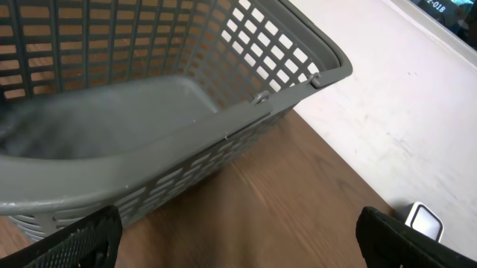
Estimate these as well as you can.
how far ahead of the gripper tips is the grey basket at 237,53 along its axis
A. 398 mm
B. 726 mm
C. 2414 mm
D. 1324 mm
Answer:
A. 398 mm
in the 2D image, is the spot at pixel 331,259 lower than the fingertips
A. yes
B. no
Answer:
A. yes
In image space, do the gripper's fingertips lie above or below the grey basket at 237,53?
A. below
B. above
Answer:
A. below
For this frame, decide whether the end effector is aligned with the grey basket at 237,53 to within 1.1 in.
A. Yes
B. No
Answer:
A. Yes
